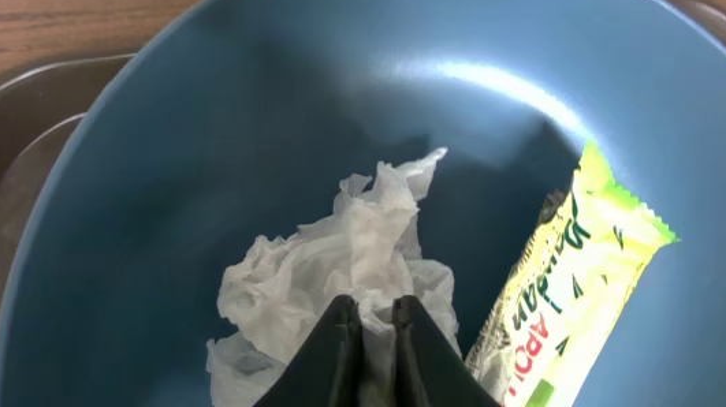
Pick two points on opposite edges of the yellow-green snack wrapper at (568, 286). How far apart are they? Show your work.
Actual size ≈ 3.2 cm
Edge pixels: (521, 258), (617, 316)
Size in the image = √((617 - 521)² + (316 - 258)²) = 112 px
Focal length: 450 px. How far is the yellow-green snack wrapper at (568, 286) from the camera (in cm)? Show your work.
Distance = focal length × actual size / size in the image = 450 × 3.2 / 112 = 12.9 cm
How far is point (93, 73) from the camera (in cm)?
14.0
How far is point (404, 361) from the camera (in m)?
0.07
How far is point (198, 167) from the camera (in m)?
0.12
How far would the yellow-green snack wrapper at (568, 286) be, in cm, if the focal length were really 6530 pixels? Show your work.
Distance = focal length × actual size / size in the image = 6530 × 3.2 / 112 = 186.6 cm
